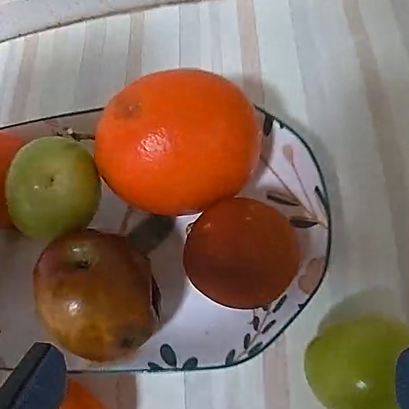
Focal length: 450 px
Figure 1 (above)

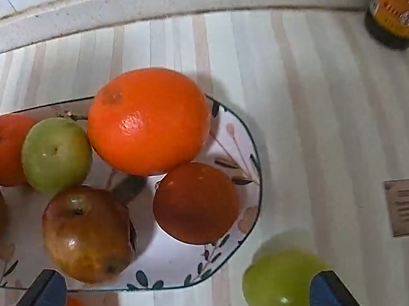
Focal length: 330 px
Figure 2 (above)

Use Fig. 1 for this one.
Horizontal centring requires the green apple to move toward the right.
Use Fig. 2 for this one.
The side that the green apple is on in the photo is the left.
